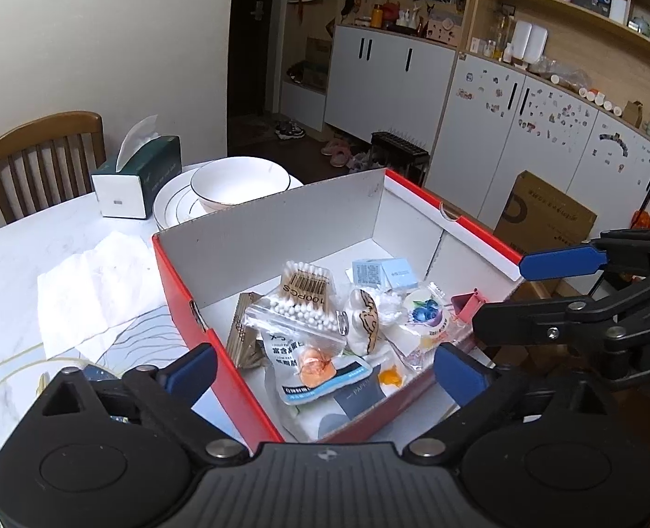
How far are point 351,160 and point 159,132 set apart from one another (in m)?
1.481

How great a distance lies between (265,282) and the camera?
39.0cm

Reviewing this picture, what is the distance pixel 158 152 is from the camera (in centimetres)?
46.0

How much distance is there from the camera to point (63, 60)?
2.305ft

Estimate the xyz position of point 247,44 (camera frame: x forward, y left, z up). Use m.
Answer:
(2.525, 0.679, 1.909)

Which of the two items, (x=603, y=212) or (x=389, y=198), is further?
(x=603, y=212)

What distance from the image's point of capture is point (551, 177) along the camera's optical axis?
1.436 metres

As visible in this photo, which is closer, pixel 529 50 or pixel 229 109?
pixel 529 50

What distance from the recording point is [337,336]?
0.869 feet

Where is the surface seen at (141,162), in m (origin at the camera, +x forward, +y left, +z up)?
(0.429, 0.261, 0.145)

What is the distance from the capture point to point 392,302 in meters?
0.300

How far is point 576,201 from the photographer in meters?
1.365

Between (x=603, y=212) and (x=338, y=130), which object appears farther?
(x=338, y=130)

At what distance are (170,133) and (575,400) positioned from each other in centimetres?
135.5

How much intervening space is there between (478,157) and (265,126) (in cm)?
188.4

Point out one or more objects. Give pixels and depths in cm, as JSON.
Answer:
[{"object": "plate", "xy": [237, 184], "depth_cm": 42.2}, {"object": "green tissue box", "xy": [137, 175], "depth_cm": 40.8}, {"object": "pink clip", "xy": [469, 302], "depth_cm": 32.2}, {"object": "white paper napkin", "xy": [94, 288], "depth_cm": 33.9}, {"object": "blueberry packet", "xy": [426, 315], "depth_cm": 31.0}, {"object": "cartoon-face pouch", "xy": [364, 320], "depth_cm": 25.2}]

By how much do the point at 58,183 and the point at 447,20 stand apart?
7.153 ft

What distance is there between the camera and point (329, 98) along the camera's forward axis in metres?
2.446
